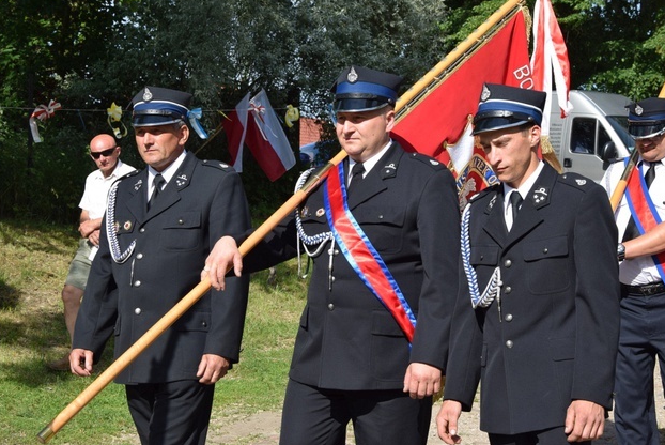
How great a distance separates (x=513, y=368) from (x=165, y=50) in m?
16.7

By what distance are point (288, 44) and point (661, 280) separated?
54.4 feet

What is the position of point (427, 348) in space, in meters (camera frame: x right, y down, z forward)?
(0.36, 0.47, 3.85)

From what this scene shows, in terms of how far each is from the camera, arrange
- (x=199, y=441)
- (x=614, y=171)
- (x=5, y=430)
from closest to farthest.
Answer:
1. (x=199, y=441)
2. (x=614, y=171)
3. (x=5, y=430)

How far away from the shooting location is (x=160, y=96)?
183 inches

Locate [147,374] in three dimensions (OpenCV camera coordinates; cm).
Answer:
(-81, 66, 449)

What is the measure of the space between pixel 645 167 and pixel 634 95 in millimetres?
16990

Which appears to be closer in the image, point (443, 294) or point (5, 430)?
point (443, 294)

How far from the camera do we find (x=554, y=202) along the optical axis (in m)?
3.74

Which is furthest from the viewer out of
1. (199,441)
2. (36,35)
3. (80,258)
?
(36,35)

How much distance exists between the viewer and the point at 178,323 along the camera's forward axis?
4.56 meters

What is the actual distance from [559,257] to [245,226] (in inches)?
60.4

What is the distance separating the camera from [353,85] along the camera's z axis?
418 centimetres

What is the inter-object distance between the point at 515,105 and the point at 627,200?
250cm

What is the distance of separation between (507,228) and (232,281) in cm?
130

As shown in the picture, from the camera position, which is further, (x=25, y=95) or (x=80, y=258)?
(x=25, y=95)

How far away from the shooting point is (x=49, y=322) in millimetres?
10926

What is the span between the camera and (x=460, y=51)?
5497mm

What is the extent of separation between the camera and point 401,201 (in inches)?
162

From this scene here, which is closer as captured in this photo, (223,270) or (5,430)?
(223,270)

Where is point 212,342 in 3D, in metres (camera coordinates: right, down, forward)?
(-0.51, 0.51, 4.41)

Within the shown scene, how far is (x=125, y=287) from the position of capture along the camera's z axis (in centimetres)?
465

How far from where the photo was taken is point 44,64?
1824 cm
